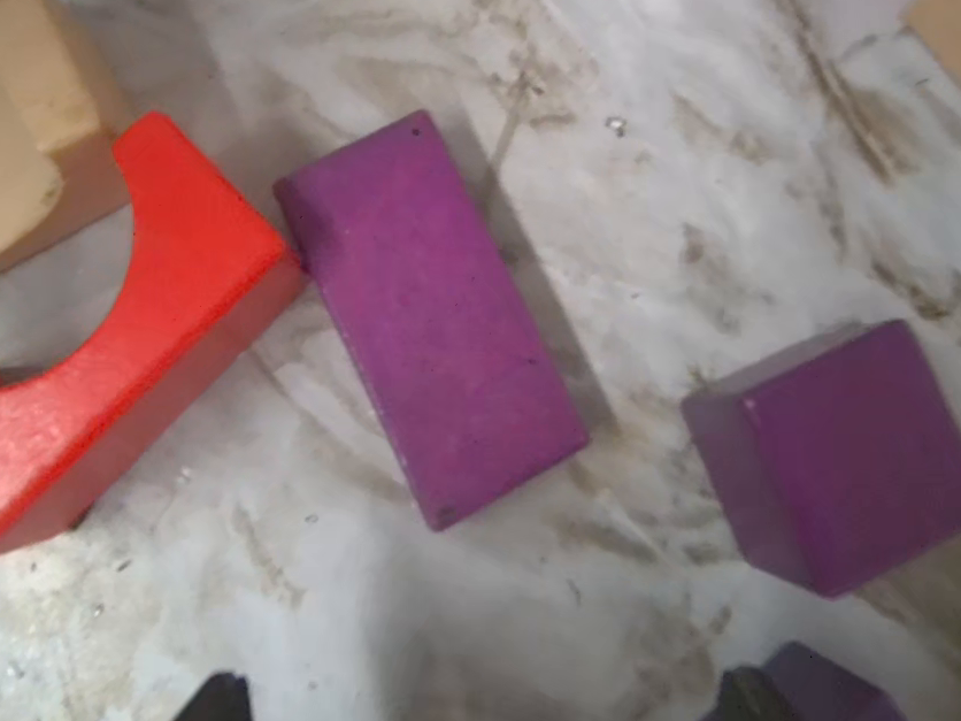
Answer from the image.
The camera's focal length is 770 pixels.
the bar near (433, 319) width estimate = 29mm
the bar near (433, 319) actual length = 58mm
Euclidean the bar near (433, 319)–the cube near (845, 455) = 64mm
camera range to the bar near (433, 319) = 125mm
